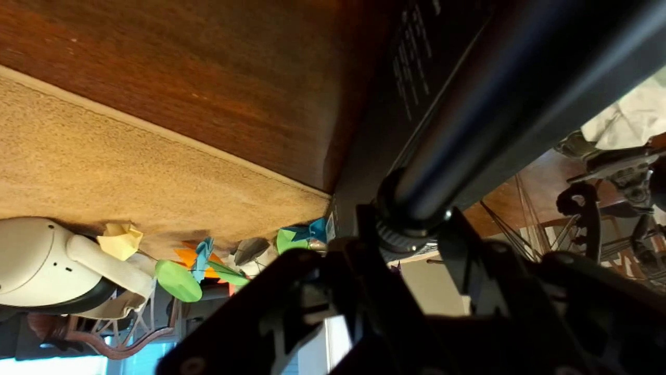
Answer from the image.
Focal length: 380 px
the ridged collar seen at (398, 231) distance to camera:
0.143 m
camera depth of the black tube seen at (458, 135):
0.096 m
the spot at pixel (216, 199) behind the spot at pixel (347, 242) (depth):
0.282 m
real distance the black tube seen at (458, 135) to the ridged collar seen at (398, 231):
0.056 m
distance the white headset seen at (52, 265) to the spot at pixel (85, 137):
0.204 m
